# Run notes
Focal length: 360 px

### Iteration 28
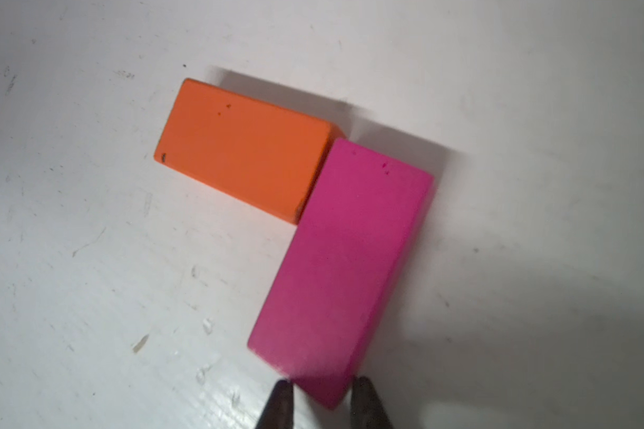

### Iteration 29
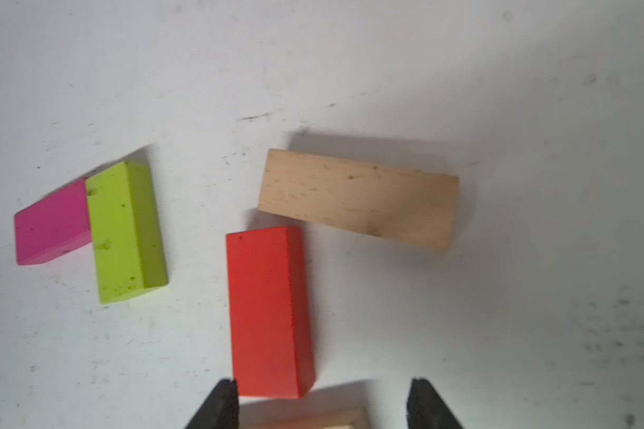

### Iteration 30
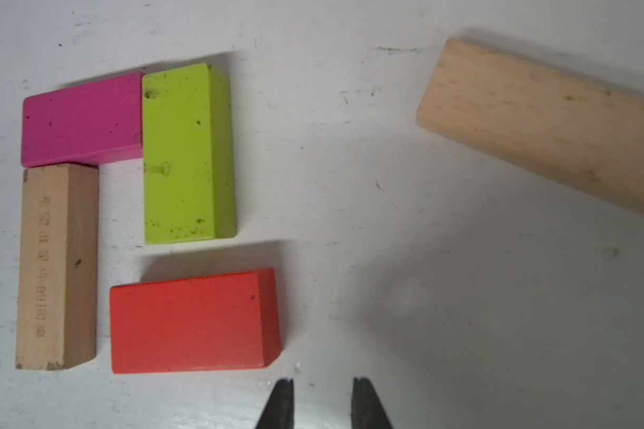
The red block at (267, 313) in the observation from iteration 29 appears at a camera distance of 13.9 centimeters.
